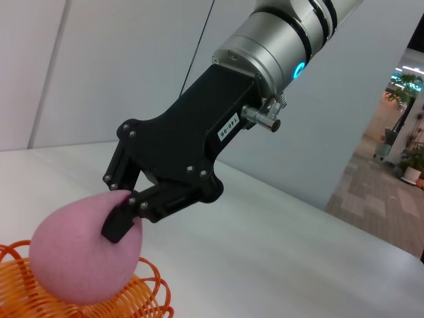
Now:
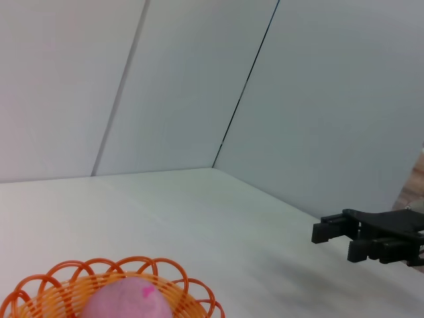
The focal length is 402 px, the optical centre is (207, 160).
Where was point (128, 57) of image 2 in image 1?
[62, 15]
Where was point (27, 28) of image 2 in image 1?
out of view
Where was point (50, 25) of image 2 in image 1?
out of view
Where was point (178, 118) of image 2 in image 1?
[125, 85]
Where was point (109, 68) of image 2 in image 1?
[40, 27]
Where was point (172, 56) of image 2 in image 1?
[114, 15]
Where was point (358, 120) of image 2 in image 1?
[311, 86]
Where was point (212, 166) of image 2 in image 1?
hidden
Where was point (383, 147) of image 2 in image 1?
[334, 112]
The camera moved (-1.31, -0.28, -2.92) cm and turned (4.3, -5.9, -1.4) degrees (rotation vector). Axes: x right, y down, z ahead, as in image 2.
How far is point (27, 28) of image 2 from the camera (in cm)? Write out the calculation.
In image 1: out of view, so can't triangulate
Depth: about 43.7 cm
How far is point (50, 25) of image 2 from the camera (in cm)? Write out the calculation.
In image 1: out of view, so can't triangulate
Depth: about 45.8 cm
